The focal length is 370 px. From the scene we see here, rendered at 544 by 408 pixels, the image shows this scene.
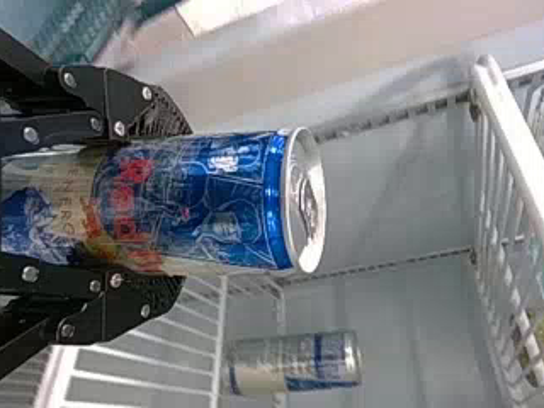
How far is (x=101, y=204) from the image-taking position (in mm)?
142

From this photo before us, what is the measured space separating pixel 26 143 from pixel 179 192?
0.045 meters

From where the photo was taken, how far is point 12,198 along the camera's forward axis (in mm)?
156

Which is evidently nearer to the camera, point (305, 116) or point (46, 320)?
point (46, 320)

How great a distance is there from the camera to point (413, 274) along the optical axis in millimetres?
507

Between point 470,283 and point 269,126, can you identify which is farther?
point 470,283

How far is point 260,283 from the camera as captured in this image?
540mm

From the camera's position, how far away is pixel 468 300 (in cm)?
46.3

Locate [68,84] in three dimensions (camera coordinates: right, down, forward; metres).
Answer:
(-0.063, -0.038, 0.122)

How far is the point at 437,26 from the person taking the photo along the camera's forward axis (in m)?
0.215

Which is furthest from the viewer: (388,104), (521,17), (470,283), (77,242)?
(470,283)

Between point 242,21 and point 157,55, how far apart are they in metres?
0.070

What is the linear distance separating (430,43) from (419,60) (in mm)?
12

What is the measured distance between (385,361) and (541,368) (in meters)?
0.251

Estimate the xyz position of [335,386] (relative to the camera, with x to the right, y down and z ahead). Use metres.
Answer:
(0.060, 0.171, 0.341)

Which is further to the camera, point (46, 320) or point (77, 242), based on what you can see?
point (77, 242)

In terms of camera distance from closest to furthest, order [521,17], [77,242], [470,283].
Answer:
[77,242]
[521,17]
[470,283]

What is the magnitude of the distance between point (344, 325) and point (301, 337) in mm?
176

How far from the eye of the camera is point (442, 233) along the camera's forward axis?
424 millimetres

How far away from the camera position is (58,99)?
0.414ft

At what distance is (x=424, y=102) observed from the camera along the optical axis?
10.03 inches

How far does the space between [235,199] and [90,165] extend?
63 millimetres

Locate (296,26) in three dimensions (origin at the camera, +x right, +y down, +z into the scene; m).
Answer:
(0.016, -0.110, 0.227)
